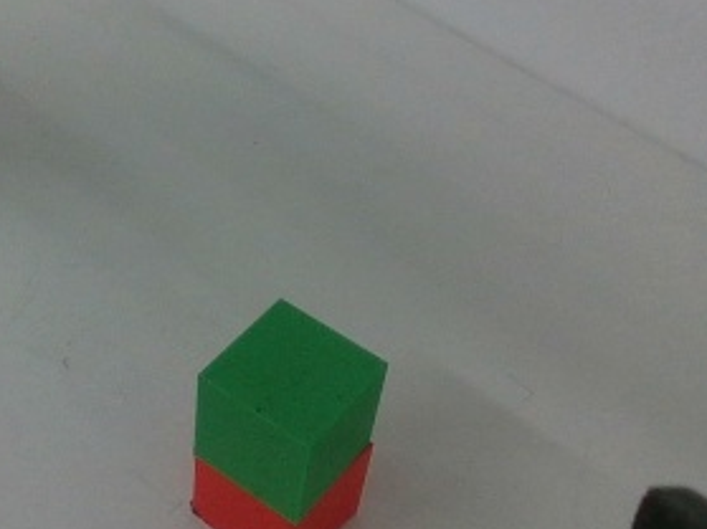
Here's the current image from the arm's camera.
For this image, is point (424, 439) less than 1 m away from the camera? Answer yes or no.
Yes

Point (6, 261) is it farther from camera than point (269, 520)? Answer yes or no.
Yes

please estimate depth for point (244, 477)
0.432 m

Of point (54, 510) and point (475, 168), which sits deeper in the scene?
Point (475, 168)

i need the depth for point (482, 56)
0.740 m

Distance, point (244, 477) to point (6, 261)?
0.207 m

